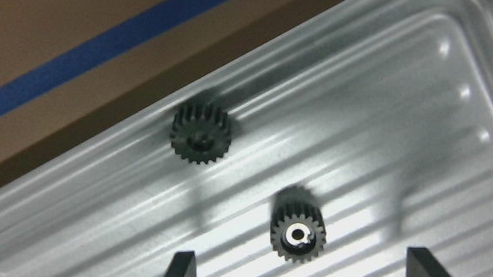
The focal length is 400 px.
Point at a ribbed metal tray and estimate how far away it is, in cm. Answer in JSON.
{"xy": [394, 104], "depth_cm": 15.5}
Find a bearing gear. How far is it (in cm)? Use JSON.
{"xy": [201, 136], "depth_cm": 14.9}
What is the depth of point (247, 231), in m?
0.168
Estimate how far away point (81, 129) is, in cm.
16.2
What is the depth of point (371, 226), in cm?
16.6
